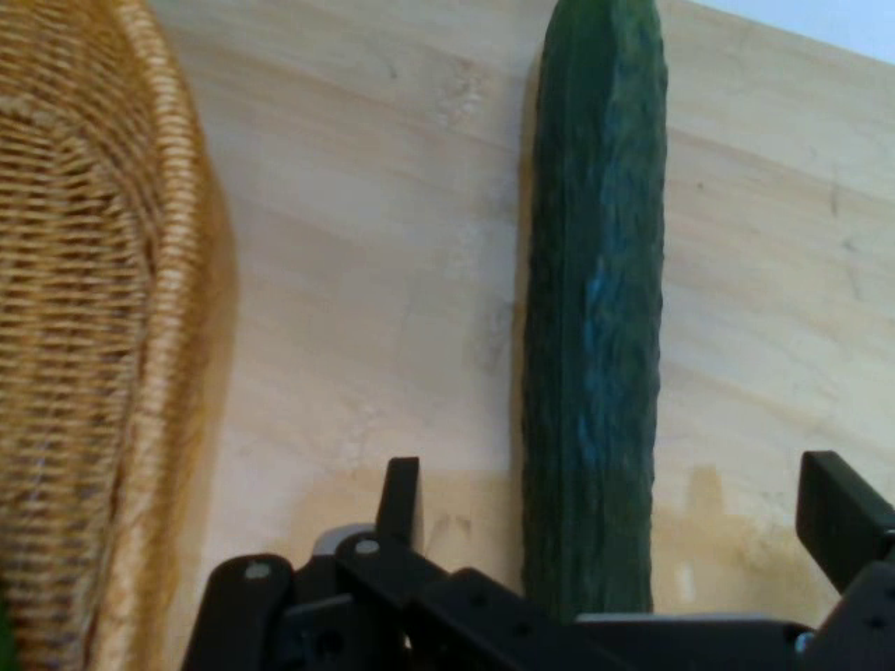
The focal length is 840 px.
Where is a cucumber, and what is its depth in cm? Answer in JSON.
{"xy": [597, 224], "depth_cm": 23.2}
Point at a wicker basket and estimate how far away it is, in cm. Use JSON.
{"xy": [104, 175], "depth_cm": 28.7}
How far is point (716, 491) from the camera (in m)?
0.249
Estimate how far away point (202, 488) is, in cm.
26.6
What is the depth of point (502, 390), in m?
0.263
